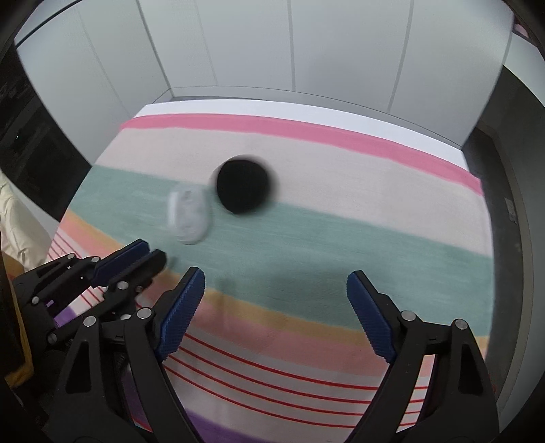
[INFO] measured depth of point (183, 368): 11.3 cm
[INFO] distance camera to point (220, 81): 99.1 cm
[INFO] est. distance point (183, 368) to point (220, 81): 125.4 cm
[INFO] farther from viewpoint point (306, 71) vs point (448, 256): point (306, 71)
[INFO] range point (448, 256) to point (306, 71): 94.7 cm
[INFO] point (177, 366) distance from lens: 11.4 cm
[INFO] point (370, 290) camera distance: 9.0 cm
